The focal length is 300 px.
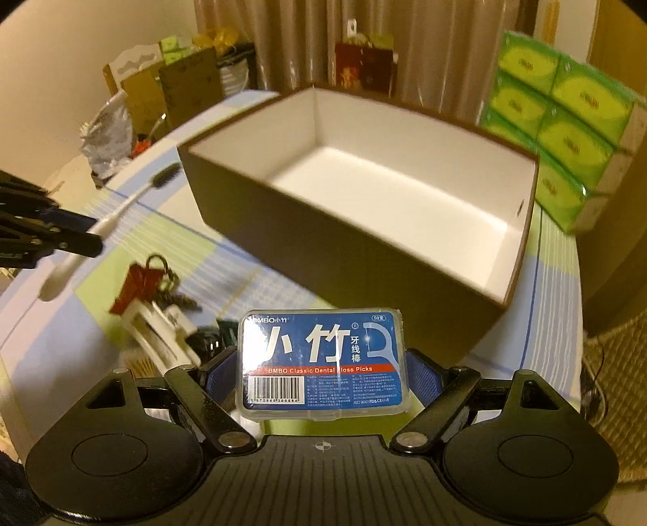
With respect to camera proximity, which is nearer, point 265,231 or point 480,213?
point 265,231

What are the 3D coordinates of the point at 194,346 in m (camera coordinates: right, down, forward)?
(-0.114, 0.058, 0.248)

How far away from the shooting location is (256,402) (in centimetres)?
11.6

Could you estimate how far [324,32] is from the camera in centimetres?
108.6

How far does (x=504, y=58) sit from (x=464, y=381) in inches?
21.50

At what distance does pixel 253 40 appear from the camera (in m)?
1.25

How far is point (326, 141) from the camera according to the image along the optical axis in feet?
1.53

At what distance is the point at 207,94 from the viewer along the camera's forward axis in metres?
1.16

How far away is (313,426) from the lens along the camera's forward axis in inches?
8.35

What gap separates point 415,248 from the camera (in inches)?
13.28

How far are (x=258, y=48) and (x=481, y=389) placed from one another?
1805 millimetres

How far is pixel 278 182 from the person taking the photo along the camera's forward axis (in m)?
0.42

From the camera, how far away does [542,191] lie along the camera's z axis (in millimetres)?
369

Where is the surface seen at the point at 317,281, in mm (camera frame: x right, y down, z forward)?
(-5, 0, 282)

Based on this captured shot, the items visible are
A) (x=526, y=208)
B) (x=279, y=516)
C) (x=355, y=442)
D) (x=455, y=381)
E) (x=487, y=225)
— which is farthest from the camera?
(x=487, y=225)

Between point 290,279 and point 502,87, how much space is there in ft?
1.59

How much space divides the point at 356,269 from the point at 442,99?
4.462ft

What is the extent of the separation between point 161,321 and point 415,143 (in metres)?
0.37

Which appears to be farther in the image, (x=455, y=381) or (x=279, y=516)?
(x=455, y=381)

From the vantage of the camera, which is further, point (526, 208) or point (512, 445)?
point (526, 208)

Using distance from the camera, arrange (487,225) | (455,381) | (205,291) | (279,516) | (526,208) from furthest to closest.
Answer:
(487,225) → (205,291) → (526,208) → (455,381) → (279,516)

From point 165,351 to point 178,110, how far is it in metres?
1.22

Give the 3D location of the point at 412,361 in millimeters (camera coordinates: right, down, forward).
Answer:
(38, 34, 123)
